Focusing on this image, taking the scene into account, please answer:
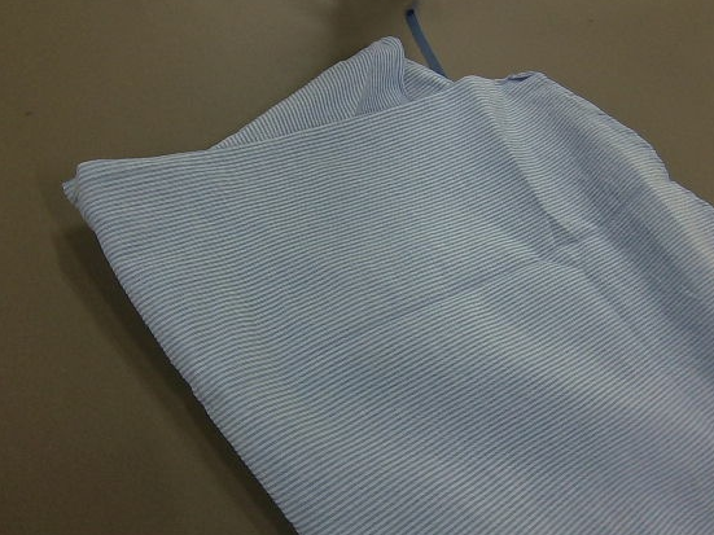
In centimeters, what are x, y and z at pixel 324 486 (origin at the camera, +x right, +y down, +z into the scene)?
(-1.5, 10.0, 27.8)

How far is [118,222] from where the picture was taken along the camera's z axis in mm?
325

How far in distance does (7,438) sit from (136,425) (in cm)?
5.3

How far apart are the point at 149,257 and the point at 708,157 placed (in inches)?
17.06

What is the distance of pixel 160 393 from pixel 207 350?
3.0 centimetres

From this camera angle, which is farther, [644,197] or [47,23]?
[644,197]

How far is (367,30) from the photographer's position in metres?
0.46

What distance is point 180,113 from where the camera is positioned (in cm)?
37.6

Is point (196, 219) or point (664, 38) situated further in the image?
point (664, 38)

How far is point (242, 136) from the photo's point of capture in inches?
14.71

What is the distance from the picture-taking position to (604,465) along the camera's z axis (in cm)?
31.6

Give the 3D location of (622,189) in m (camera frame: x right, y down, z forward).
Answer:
(0.194, -0.057, 0.434)

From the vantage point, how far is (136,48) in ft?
1.29

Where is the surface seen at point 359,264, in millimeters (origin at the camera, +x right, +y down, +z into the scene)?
(2, -2, 348)

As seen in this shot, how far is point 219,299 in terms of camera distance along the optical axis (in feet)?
1.04

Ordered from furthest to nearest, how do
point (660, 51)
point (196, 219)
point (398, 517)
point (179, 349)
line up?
point (660, 51), point (196, 219), point (179, 349), point (398, 517)

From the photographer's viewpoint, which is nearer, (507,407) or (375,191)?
(507,407)

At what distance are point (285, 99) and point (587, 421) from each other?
0.879 ft

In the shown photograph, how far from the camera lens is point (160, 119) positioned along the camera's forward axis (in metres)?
0.37

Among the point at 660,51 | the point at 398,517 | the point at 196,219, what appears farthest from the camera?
the point at 660,51

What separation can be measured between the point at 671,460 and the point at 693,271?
0.14 metres

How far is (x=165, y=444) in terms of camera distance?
0.28m

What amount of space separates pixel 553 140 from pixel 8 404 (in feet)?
1.25
